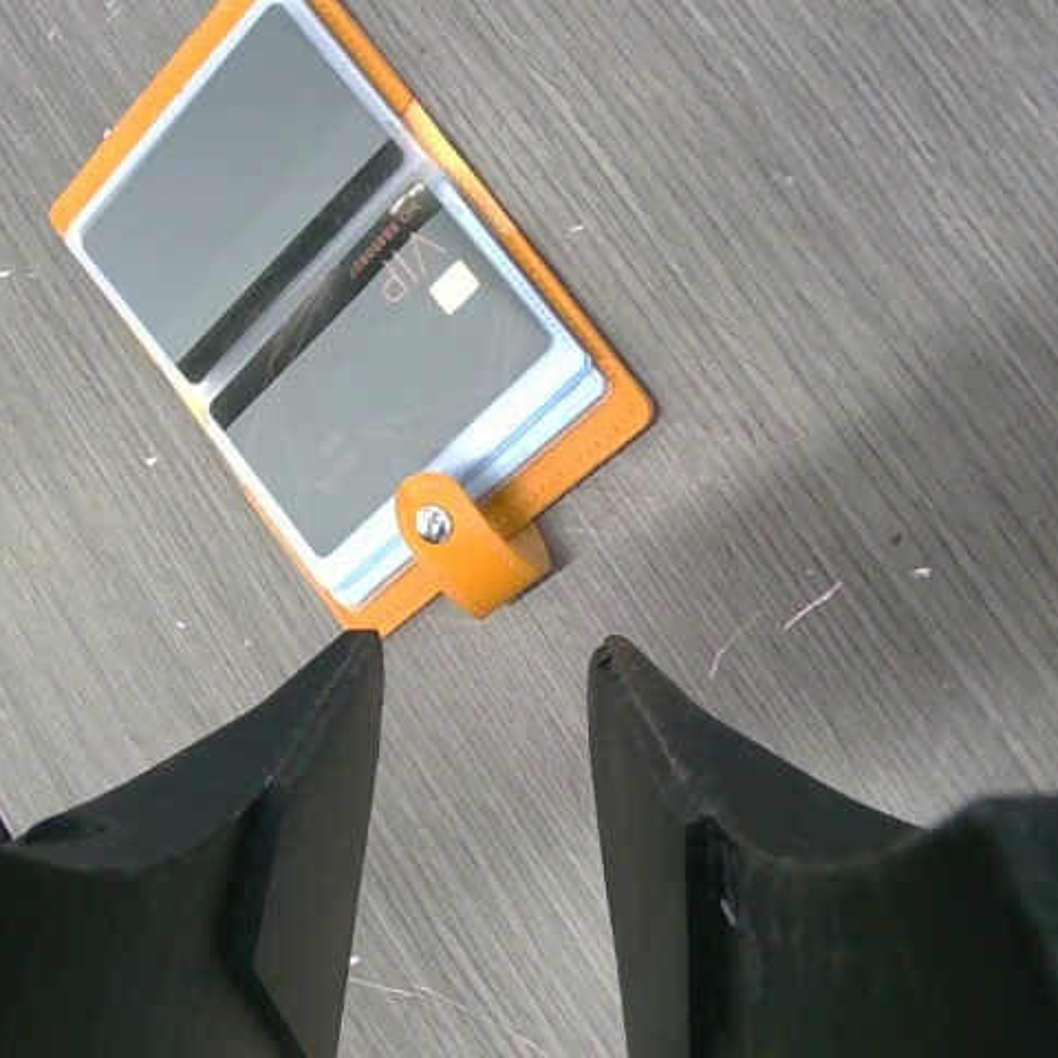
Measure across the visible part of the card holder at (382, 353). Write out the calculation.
Actual span ≈ 16.7 cm
Edges: (165, 70), (543, 575)
Apparent span = sqrt((543 - 165)^2 + (575 - 70)^2) = 631 px
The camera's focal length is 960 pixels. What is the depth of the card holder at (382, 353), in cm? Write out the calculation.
Distance = focal length * actual span / apparent span = 960 * 16.7 / 631 = 25.4 cm
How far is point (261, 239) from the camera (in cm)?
24.7
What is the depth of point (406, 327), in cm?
23.6
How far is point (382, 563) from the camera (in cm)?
24.8
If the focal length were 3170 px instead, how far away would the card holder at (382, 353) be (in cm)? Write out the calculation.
Distance = focal length * actual span / apparent span = 3170 * 16.7 / 631 = 83.9 cm
